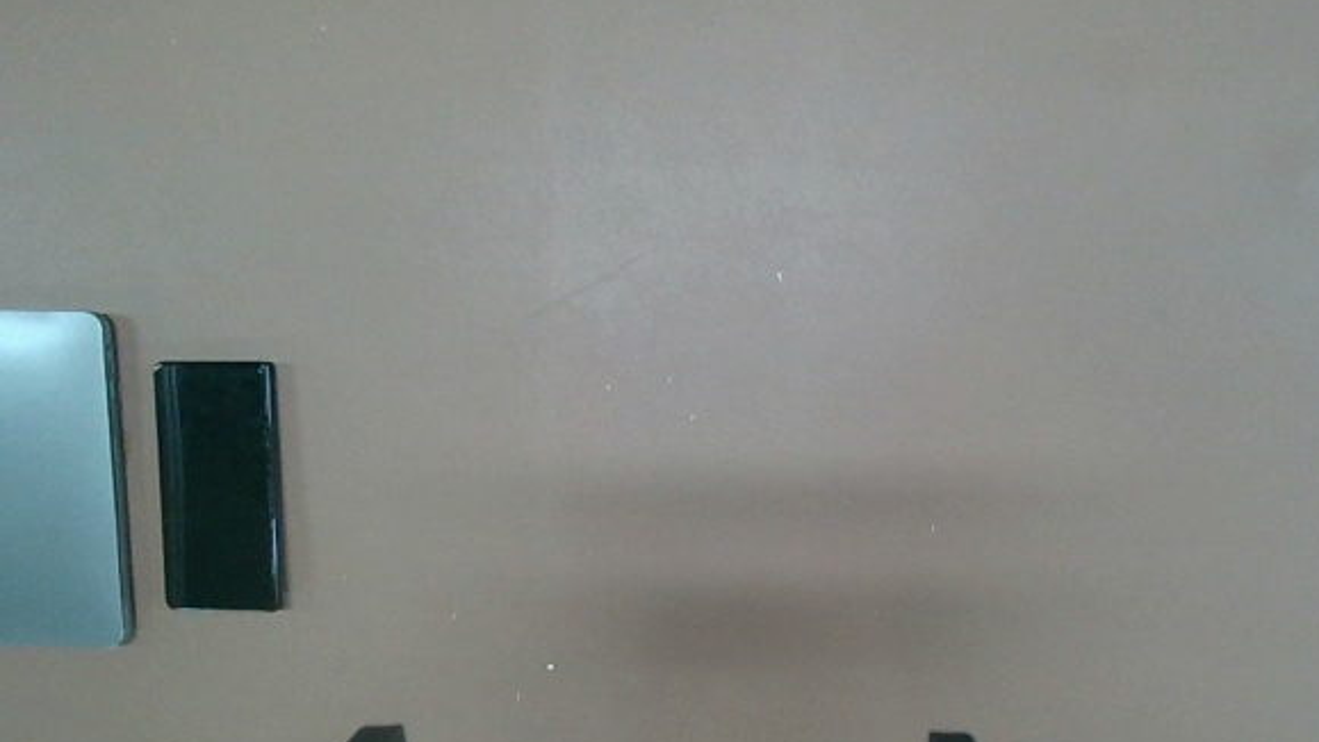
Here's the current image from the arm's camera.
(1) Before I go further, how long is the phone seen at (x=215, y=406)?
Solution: 15.5 cm
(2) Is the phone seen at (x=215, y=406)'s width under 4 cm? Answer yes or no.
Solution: No
